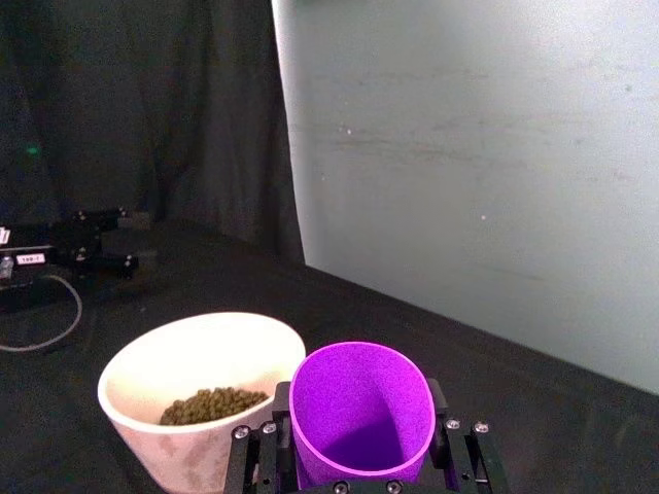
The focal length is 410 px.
depth to the surface at 215,93:
904 millimetres.
depth to the surface at 363,450:
168 millimetres.
depth to the surface at 49,395:
362 millimetres.
depth to the surface at 45,69:
735 millimetres.
depth to the surface at 244,141:
937 millimetres.
